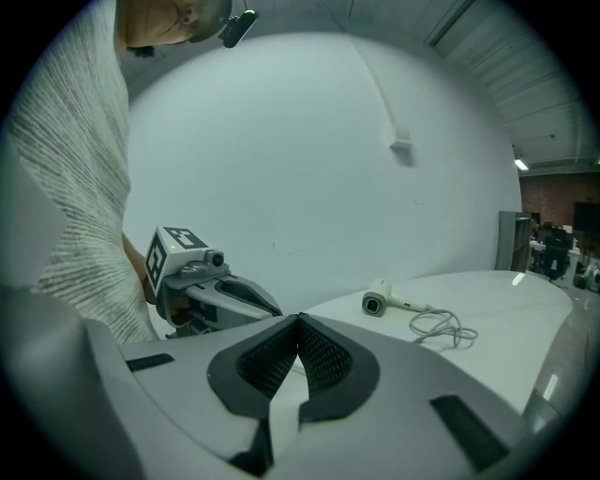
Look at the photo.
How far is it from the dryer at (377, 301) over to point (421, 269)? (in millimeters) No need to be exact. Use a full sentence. Between the dryer at (377, 301) and point (421, 269), the distance is 362 mm.
